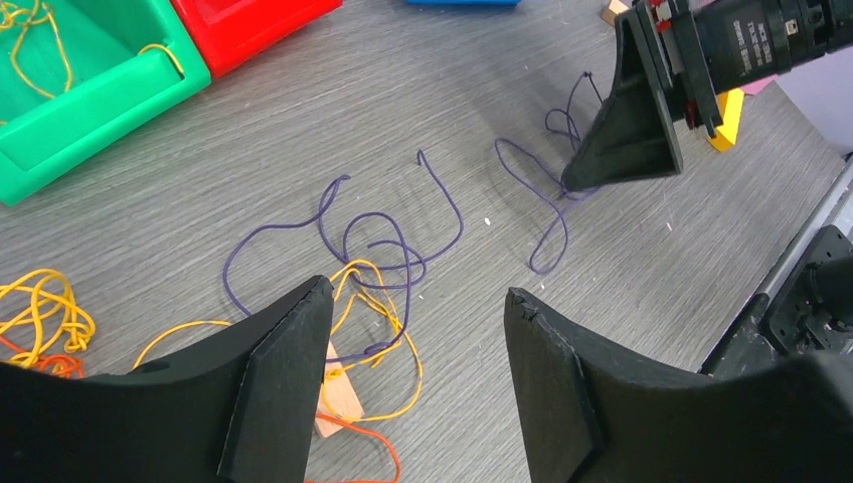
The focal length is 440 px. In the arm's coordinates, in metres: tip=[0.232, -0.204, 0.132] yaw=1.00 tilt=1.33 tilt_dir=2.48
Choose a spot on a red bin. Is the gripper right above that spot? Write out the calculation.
Red bin: pixel (235, 27)
Spot straight below the gripper: (352, 358)
Error right in the picture ≈ -0.093 m
Error up in the picture ≈ 0.179 m
Picture right, in the arm's axes = (cos(yaw), sin(yaw)) = (cos(1.00), sin(1.00)) = (0.540, 0.841)
Picture up, in the arm's axes = (-sin(yaw), cos(yaw)) = (-0.841, 0.540)
Move = error right × picture right + error up × picture up = -0.093 × (0.540, 0.841) + 0.179 × (-0.841, 0.540) = (-0.201, 0.018) m
New position = tip + move = (0.232, -0.204) + (-0.201, 0.018) = (0.031, -0.186) m
Length of the move = √((-0.201)² + 0.018²) = 0.202 m
Lined up (within 0.02 m)? 0.202 ≥ 0.02, so no
